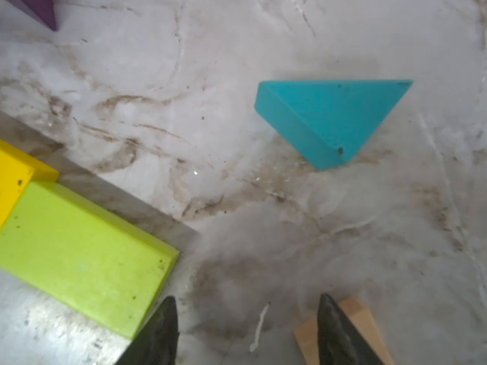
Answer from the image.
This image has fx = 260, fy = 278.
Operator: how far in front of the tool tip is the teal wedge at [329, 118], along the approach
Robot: 2.7 centimeters.
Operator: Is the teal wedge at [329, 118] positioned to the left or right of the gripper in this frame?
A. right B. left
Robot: A. right
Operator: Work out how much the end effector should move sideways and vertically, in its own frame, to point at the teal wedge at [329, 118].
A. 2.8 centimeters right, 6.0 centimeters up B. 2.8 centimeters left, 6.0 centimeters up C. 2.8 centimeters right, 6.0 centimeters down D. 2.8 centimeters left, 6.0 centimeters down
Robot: A. 2.8 centimeters right, 6.0 centimeters up
